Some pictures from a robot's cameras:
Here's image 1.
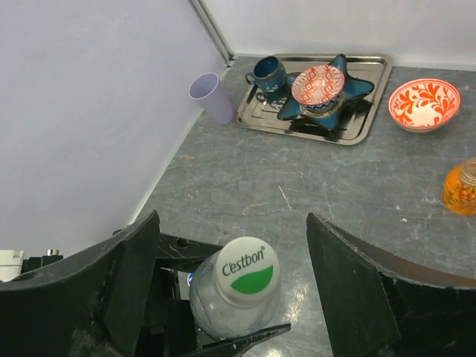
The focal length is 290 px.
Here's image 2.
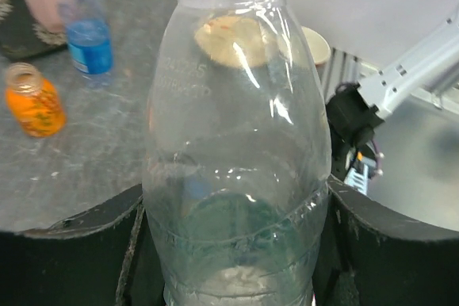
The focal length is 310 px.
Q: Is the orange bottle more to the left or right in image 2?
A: left
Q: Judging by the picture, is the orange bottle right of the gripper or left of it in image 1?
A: right
